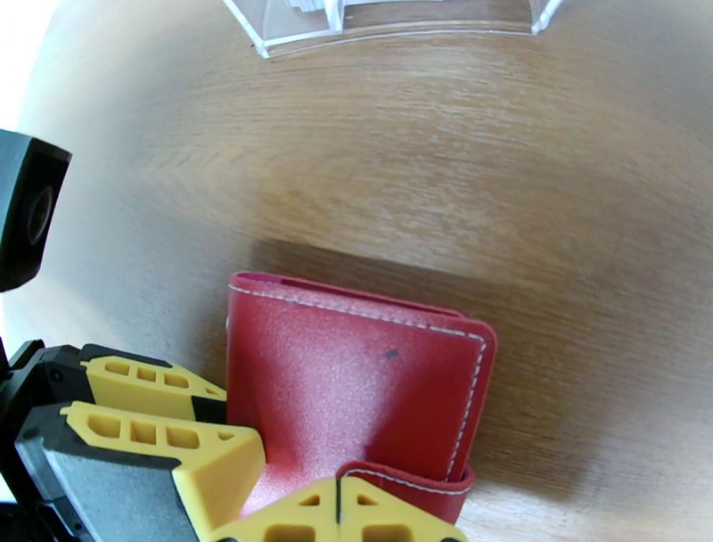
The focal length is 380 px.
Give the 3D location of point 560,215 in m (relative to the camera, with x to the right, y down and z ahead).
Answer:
(0.053, -0.020, 0.083)

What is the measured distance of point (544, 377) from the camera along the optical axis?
0.292 feet

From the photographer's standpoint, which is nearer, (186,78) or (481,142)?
(481,142)

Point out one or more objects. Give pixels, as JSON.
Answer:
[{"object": "clear rack", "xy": [391, 23]}]

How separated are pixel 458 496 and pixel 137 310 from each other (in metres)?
0.157

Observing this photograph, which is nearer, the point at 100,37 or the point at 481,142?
the point at 481,142

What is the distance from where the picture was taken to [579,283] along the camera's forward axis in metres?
0.083

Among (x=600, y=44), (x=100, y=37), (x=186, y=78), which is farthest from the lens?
(x=100, y=37)

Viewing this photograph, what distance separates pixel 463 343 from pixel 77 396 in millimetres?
126

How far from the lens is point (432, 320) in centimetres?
8.6

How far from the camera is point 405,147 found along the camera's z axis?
0.320 feet

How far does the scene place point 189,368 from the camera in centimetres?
14.7

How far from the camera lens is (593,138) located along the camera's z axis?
7.5 cm

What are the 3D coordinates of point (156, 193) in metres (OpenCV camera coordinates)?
(-0.085, -0.044, 0.144)

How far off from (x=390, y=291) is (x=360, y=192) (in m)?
0.029

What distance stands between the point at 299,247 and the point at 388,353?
0.046m

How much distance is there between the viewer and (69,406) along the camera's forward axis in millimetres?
81

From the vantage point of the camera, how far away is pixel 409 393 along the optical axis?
89 millimetres
